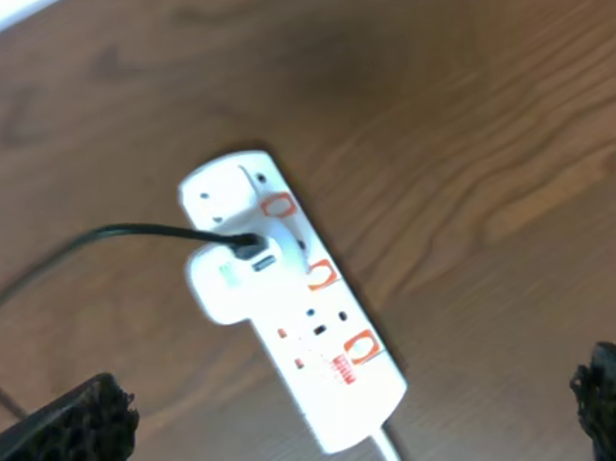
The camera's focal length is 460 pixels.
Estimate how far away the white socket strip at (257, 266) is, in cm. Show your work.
Real size ~ 21.0 cm
Edges: (198, 169), (362, 439)
Size in the image = sqrt((362 - 198)**2 + (439 - 169)**2) = 316 px
Distance from the camera = focal length * real size / size in the image = 460 * 21.0 / 316 = 30.6 cm
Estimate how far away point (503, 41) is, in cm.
36.0
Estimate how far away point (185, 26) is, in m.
0.370
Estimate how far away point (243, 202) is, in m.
0.310
